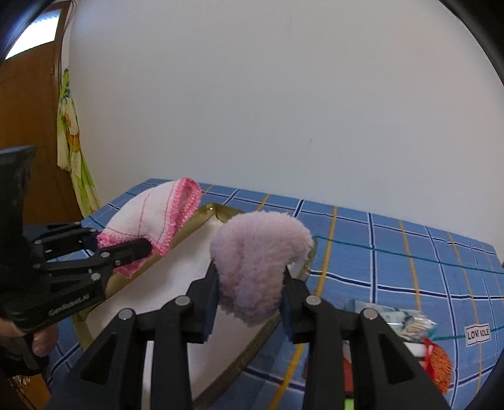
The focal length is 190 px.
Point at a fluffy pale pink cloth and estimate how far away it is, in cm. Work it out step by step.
Pixel: (252, 248)
Endpoints: (224, 309), (279, 213)
Size in the image = sqrt((279 - 224)^2 + (309 - 213)^2) = 111 px
Actual size: about 6.0 cm
Distance = focal length * actual size / size in the image = 190 * 6.0 / 111 = 10.3 cm
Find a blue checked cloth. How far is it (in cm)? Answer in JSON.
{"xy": [373, 258], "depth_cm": 25.8}
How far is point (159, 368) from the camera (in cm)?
4.0
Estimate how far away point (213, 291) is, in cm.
8.2
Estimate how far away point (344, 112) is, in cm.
26.5
